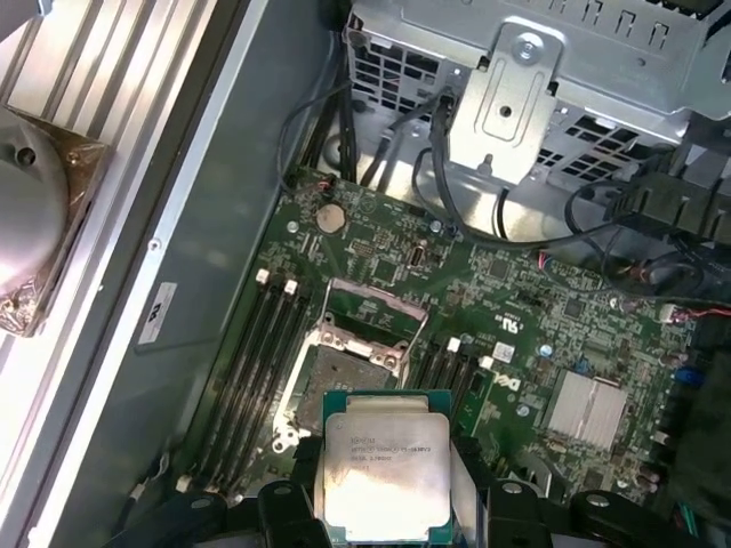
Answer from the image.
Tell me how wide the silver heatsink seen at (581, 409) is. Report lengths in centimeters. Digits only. 4.8
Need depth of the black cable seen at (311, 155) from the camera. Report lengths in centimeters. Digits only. 33.9
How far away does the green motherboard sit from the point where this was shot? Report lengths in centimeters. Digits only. 30.0
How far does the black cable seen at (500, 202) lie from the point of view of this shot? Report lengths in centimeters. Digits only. 32.2
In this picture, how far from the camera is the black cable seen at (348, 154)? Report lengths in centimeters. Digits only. 33.3
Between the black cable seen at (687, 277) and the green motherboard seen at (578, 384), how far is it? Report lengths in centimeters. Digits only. 10.7
